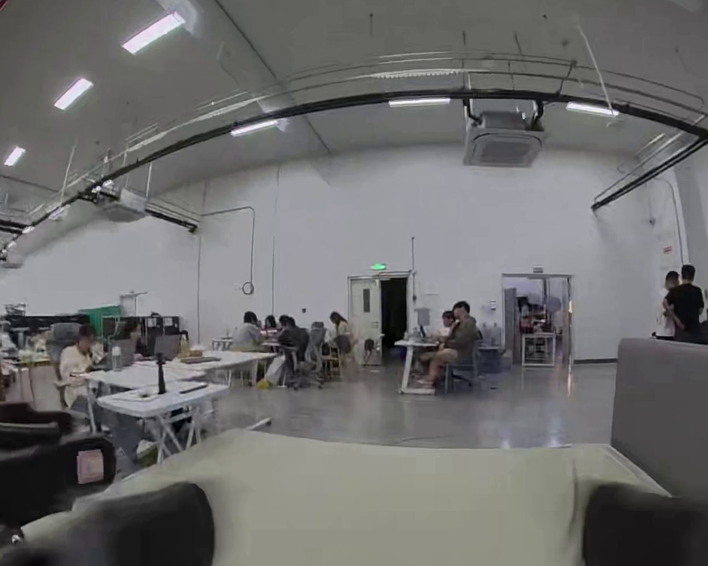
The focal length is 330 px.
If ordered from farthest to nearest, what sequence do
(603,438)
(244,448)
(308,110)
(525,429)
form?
(308,110), (525,429), (603,438), (244,448)

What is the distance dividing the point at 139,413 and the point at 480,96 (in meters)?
4.140

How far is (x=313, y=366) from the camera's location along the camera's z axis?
4.974 metres

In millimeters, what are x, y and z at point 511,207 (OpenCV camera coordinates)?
(3565, -1851, 6842)

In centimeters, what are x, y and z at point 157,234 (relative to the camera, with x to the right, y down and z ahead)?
(-618.8, -169.4, 918.2)

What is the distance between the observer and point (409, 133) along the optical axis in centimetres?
706.4

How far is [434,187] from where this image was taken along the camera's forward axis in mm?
7358

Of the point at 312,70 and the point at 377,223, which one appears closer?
the point at 312,70

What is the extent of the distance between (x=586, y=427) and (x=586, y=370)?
12.358 ft

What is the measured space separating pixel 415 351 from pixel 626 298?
220.61 inches

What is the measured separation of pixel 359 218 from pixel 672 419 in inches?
291.36

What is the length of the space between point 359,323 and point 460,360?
3.542 meters

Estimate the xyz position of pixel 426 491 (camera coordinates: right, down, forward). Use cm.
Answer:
(23.3, 70.0, 92.5)

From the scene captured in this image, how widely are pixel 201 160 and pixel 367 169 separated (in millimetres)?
4389

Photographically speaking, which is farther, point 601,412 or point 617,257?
point 617,257

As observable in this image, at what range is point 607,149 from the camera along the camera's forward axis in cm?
600.8

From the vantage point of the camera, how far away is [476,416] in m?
3.219

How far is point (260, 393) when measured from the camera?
4609 mm

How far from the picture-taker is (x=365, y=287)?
294.19 inches

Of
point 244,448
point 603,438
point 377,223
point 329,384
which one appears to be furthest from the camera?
point 377,223

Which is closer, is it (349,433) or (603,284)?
(349,433)

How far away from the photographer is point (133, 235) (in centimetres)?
954.0

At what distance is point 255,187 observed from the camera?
855.4cm
